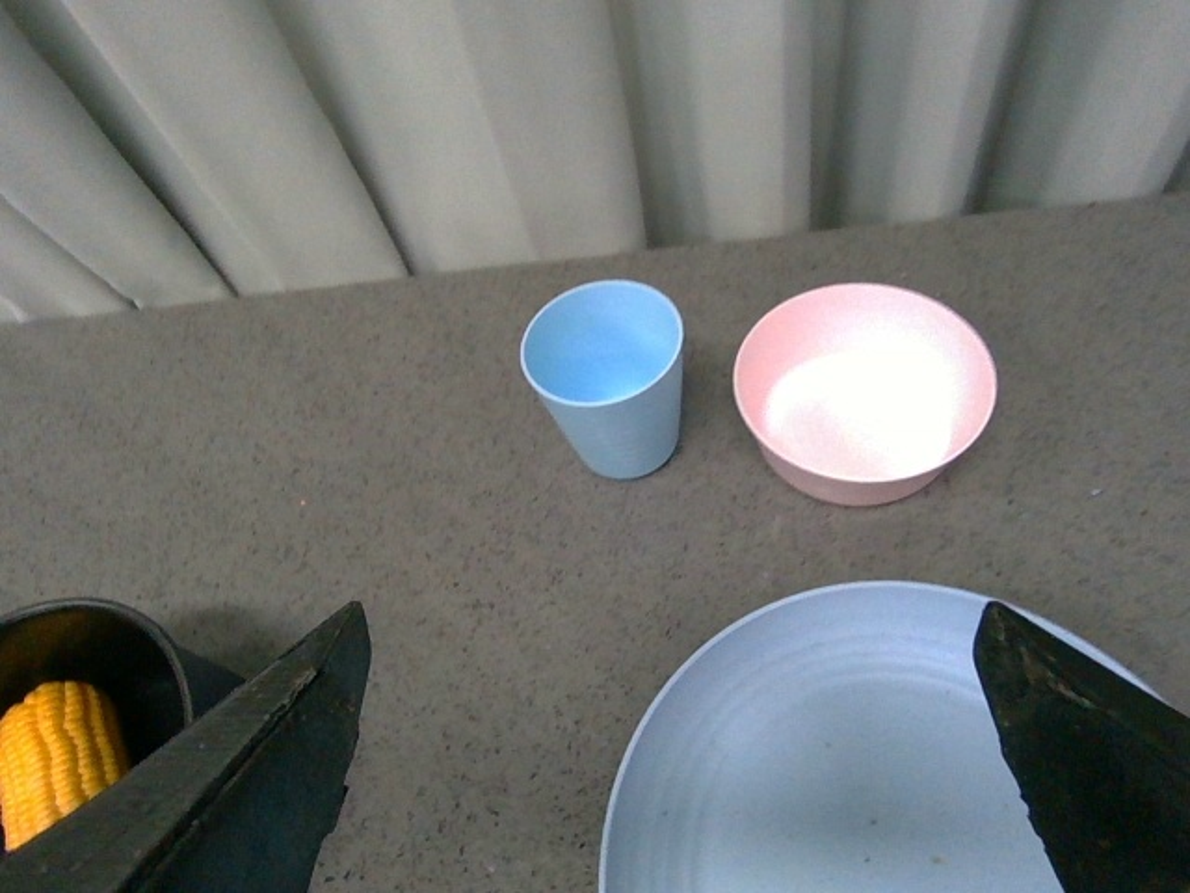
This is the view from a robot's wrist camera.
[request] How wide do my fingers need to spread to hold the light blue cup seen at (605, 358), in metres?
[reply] about 0.07 m
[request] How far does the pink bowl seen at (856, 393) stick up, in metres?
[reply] about 0.05 m
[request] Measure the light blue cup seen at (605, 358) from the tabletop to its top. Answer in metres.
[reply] about 0.09 m
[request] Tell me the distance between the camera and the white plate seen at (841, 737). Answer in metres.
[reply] about 0.29 m
